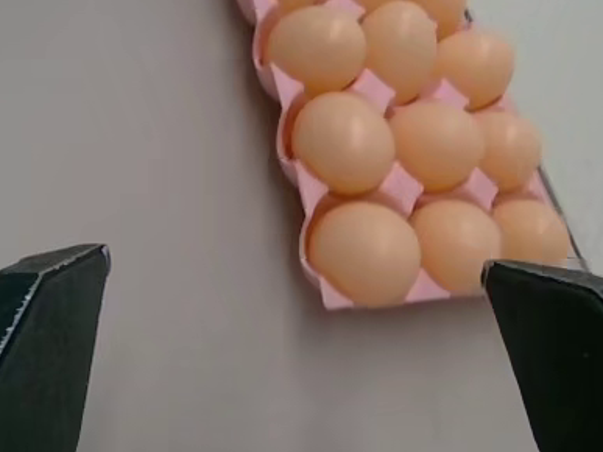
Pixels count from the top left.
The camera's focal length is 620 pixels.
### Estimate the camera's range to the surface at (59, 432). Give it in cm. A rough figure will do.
Roughly 8 cm from the viewpoint.

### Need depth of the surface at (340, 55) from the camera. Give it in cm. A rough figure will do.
I'd estimate 25 cm.

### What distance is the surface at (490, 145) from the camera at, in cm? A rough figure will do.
28 cm, roughly.

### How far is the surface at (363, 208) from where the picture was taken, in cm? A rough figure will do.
It's 23 cm away.

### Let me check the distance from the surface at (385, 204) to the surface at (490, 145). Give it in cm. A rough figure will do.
Roughly 7 cm.

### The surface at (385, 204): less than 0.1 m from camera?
Nope

